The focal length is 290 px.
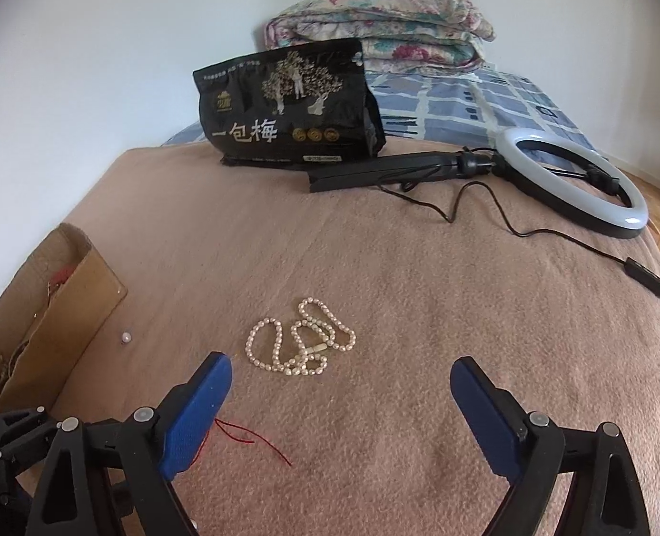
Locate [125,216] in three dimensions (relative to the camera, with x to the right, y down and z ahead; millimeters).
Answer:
(-299, -76, 348)

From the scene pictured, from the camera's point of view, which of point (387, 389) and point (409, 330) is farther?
point (409, 330)

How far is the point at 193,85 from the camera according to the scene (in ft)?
2.130

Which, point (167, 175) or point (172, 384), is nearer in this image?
point (172, 384)

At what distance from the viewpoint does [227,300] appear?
222mm

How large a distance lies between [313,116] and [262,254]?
159 millimetres

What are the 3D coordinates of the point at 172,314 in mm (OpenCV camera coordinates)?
(-133, 38, 219)

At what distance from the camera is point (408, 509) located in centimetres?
11.0

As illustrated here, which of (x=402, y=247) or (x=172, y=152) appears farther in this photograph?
(x=172, y=152)

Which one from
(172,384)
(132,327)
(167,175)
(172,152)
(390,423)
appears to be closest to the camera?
(390,423)

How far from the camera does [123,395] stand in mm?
169

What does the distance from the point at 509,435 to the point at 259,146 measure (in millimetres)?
368

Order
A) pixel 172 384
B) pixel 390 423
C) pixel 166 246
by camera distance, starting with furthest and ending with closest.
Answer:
pixel 166 246 > pixel 172 384 > pixel 390 423

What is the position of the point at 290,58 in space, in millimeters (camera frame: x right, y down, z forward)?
(-43, -221, 249)

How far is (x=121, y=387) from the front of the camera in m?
0.174

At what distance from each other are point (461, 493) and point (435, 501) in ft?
0.049

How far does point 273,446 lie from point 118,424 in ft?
0.344

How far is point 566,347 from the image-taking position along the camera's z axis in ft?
0.499

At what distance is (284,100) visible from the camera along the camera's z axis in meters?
0.289

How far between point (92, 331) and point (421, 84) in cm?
87.4

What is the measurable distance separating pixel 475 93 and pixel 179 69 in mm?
794

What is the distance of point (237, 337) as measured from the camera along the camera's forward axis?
7.81 inches

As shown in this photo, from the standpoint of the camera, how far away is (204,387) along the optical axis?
86 millimetres
